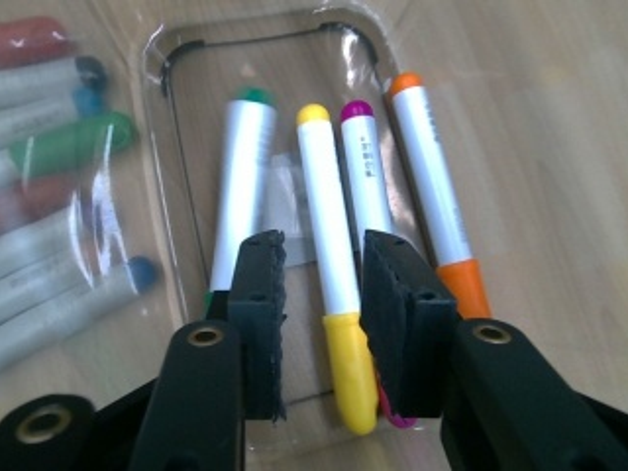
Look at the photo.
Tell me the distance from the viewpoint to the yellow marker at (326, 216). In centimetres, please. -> 17.6 cm
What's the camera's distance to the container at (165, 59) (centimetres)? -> 19.4 cm
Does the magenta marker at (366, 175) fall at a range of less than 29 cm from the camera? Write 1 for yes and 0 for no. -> 1
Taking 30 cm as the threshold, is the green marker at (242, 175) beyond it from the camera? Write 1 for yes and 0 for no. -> 0
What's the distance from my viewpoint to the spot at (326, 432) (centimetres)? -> 17.8 cm
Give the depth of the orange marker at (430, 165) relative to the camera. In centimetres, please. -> 18.9 cm
